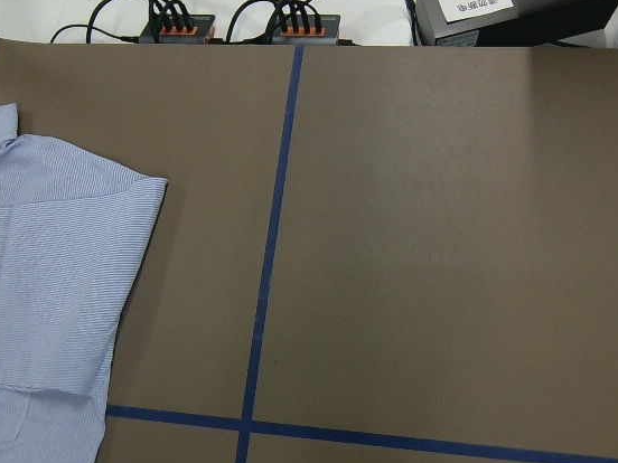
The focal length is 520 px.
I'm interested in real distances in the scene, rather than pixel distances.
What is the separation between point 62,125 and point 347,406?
1.428ft

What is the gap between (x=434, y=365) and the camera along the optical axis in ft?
1.505

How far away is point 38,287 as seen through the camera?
21.16 inches

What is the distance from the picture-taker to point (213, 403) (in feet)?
1.568

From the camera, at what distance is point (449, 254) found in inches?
19.11

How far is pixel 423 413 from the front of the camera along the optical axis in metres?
0.448

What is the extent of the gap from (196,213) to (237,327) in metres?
0.127

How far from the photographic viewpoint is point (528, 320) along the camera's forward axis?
45.8cm

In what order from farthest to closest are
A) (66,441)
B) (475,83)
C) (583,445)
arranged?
(475,83) > (66,441) > (583,445)

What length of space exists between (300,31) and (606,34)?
0.390 metres

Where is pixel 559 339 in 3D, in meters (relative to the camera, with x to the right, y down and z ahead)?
(0.221, 0.095, 0.450)

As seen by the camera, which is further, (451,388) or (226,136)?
(226,136)

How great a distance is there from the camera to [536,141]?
505 millimetres

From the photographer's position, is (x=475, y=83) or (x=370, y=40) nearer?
(x=475, y=83)

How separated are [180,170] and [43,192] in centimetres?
15.3

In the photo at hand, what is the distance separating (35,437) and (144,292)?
0.533 feet

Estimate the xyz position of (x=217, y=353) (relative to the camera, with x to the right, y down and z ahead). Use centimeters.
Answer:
(-8.5, 11.5, 49.1)

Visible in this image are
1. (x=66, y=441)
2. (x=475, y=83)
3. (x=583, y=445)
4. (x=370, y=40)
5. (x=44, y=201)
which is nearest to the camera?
(x=583, y=445)

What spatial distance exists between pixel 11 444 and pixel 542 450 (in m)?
0.475

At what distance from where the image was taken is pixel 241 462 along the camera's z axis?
0.459m

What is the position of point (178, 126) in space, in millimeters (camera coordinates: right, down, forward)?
(-142, -114, 569)

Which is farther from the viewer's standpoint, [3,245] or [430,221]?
[3,245]

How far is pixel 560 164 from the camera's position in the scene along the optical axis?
495 mm
